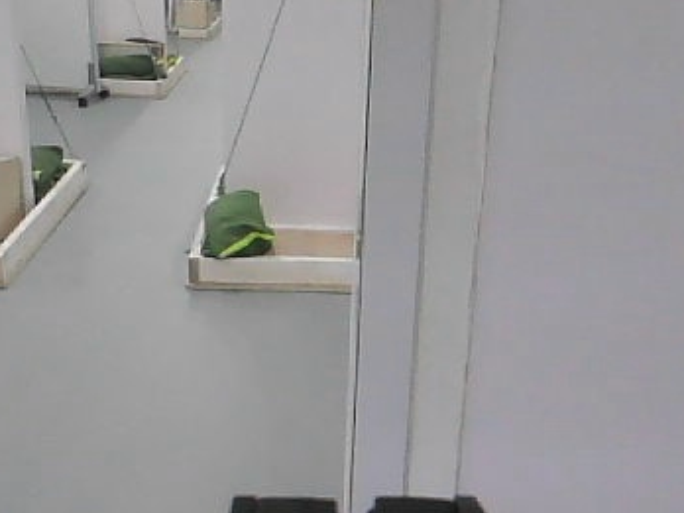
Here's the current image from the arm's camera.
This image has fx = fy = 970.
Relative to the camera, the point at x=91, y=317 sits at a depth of 254 centimetres.
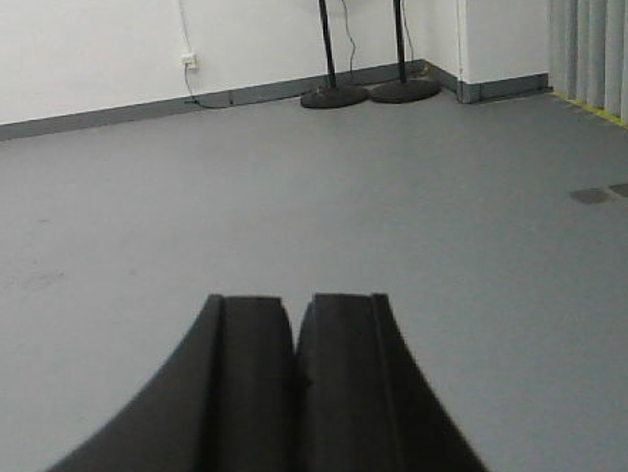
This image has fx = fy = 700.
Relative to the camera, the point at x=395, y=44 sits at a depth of 404 centimetres.
